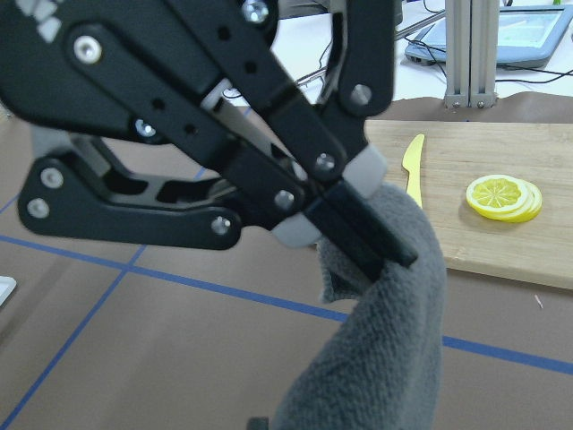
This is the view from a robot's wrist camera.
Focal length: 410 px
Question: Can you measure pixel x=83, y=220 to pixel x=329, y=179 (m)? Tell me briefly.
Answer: Approximately 0.076 m.

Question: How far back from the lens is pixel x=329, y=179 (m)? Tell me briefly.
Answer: Around 0.125 m.

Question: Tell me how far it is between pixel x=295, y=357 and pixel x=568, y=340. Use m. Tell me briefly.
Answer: Somewhere around 0.240 m.

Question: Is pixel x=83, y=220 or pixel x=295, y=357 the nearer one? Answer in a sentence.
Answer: Pixel x=83, y=220 is closest.

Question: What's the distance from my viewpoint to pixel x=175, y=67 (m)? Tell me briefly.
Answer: Roughly 0.106 m.

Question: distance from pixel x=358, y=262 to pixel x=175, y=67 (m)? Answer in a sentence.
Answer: I'd say 0.085 m.

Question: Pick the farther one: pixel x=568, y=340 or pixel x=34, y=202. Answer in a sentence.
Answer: Pixel x=568, y=340 is more distant.

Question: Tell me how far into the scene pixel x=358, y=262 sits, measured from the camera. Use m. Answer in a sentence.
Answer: It's about 0.143 m away.

